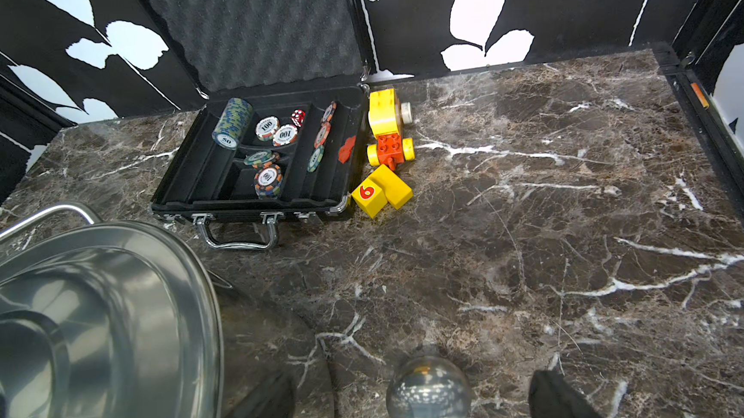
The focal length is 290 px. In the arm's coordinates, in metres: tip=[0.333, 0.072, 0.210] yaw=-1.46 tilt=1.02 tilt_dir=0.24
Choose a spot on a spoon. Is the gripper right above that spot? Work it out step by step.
Spoon: pixel (427, 393)
Going straight down, the gripper lands at: (451, 396)
Gap right in the picture: about -0.020 m
Gap up in the picture: about 0.002 m
Picture right, in the arm's axes = (cos(yaw), sin(yaw)) = (cos(-1.46), sin(-1.46)) = (0.111, -0.994)
Picture up, in the arm's axes = (-sin(yaw), cos(yaw)) = (0.994, 0.111)
Move = gap right * picture right + gap up * picture up = -0.020 * (0.111, -0.994) + 0.002 * (0.994, 0.111) = (0.000, 0.020) m
New position = tip + move = (0.333, 0.072) + (0.000, 0.020) = (0.333, 0.092) m
Length of the move = sqrt(0.000^2 + 0.020^2) = 0.02000 m
Lined up (within 0.02 m)? 0.02000 >= 0.02, so no
